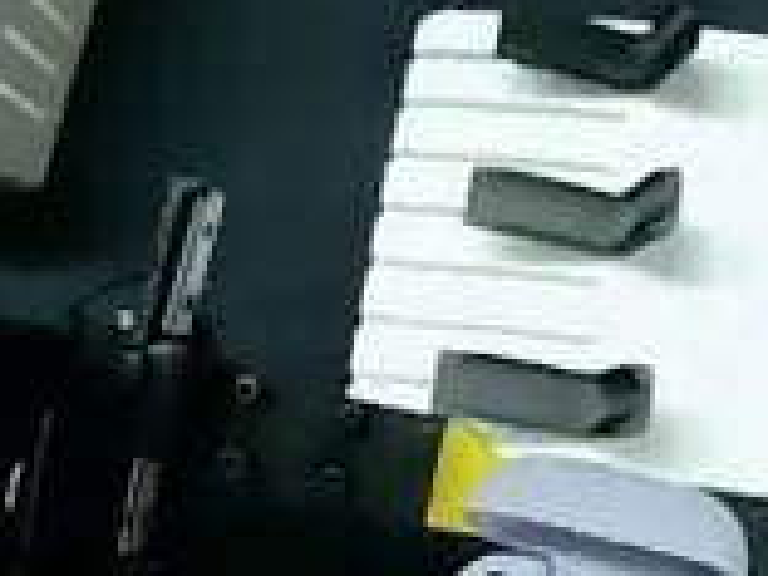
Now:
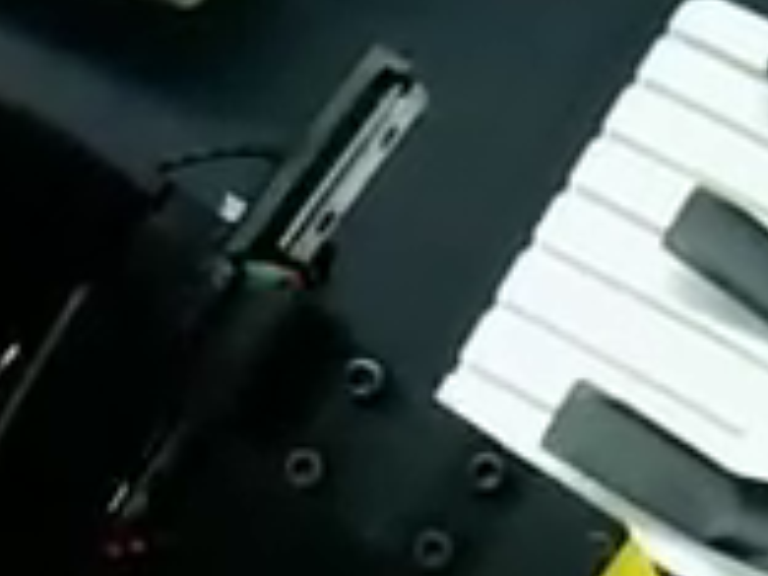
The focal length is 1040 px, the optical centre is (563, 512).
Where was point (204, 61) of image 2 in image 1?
[67, 225]
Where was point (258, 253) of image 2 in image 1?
[153, 339]
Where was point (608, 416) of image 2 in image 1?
[474, 368]
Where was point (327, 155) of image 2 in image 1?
[172, 259]
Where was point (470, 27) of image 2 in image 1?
[256, 114]
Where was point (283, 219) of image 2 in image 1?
[160, 311]
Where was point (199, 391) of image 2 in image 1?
[147, 440]
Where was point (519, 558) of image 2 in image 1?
[384, 462]
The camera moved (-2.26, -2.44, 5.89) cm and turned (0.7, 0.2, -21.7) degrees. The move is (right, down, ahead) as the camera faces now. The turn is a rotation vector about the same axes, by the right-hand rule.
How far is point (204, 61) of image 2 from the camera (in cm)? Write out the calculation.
Match in image 1: (67, 225)
Lens distortion: too large to triangulate
Depth ≈ 31.4 cm
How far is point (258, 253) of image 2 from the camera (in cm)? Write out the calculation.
Match in image 1: (153, 339)
Lens distortion: too large to triangulate
Depth ≈ 13.2 cm
